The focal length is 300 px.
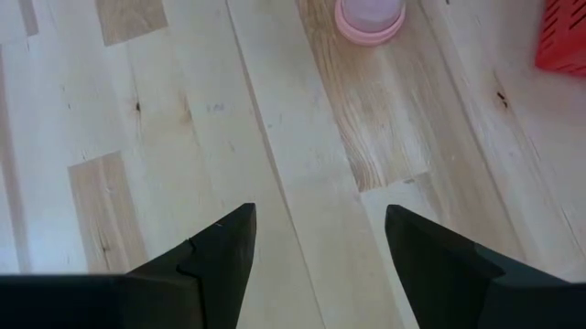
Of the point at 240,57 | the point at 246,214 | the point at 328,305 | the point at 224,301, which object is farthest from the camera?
the point at 240,57

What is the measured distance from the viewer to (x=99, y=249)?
0.187 meters

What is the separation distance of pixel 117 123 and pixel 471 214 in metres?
0.230

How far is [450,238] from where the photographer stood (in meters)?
0.077

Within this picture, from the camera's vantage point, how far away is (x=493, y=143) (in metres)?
0.179

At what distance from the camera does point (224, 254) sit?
7.2cm

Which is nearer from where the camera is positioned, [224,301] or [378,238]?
[224,301]

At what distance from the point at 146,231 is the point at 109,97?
0.094 metres

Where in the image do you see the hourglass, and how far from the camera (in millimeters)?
(368,18), 193 millimeters

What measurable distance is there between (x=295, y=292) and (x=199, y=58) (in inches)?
6.38

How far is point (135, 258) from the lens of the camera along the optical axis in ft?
0.605

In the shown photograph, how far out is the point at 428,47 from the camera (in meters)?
0.188

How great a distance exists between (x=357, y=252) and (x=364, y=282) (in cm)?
1.8

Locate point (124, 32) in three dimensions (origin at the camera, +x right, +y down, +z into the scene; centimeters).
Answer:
(-11.7, -9.3, 20.4)

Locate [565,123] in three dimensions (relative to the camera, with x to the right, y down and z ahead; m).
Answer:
(0.164, -0.025, 0.177)

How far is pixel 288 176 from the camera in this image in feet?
0.605

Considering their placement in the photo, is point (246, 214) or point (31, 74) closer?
point (246, 214)

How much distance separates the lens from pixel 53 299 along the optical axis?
3.6cm
